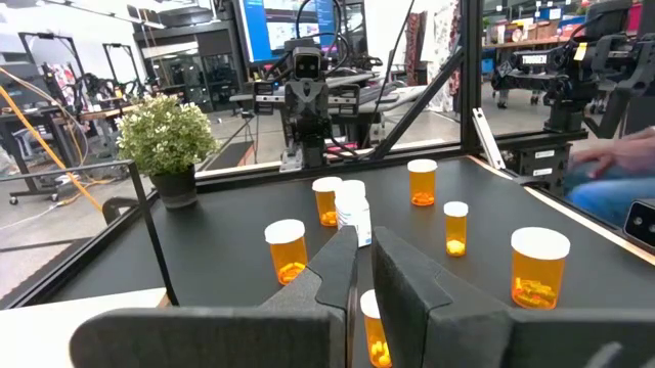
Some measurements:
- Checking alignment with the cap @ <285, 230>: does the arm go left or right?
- left
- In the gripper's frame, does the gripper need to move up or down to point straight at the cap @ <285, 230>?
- down
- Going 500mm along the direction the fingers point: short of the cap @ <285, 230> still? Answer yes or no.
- no
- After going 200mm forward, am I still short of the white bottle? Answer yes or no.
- yes
